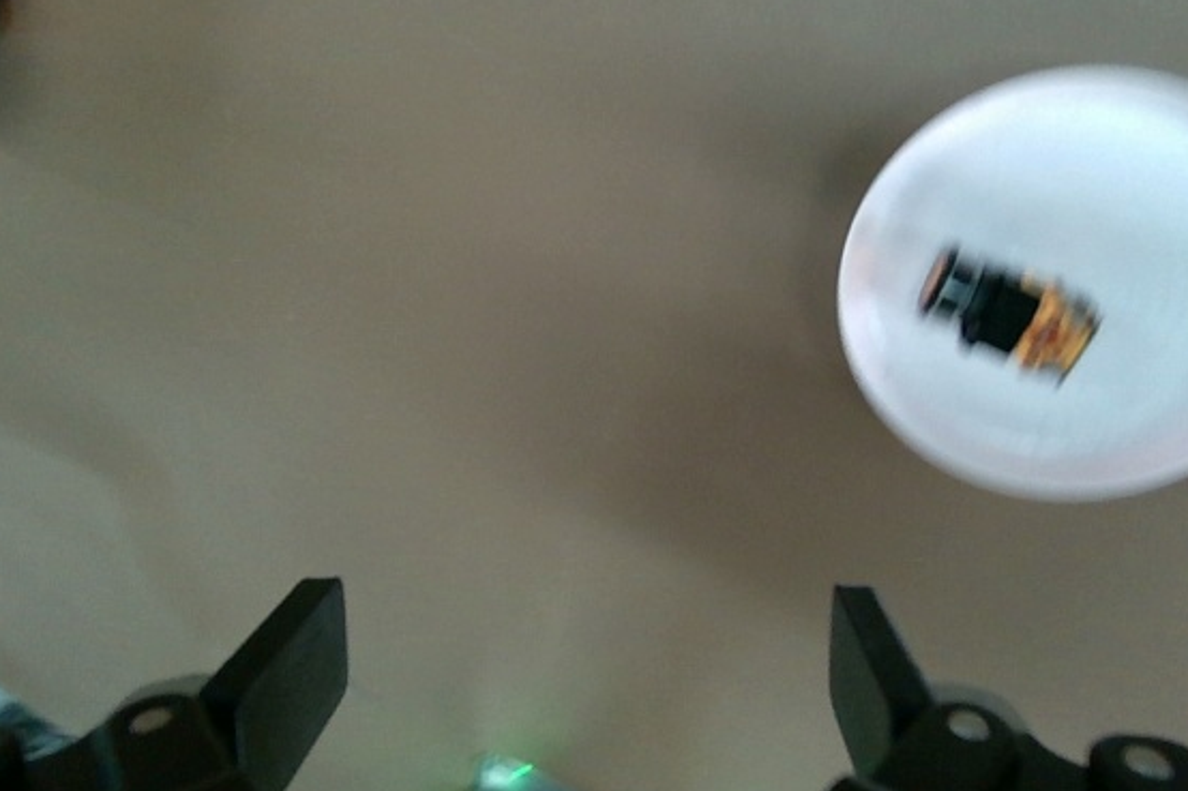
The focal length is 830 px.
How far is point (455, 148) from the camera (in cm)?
43.4
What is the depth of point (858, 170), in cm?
37.3
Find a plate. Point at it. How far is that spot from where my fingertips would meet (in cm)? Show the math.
Where the fingertips would meet: at (596, 605), depth: about 16.4 cm
Plate: at (1129, 230), depth: about 33.9 cm
Ahead = object depth - fingertip depth = 33.9 - 16.4 = 17.5 cm
Right of the fingertips: about 20.8 cm
Down from the fingertips: about -9.0 cm
Distance = sqrt(ahead^2 + right^2 + down^2) = sqrt(17.5^2 + 20.8^2 + (-9.0)^2) = 28.6 cm
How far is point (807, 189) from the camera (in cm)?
38.3
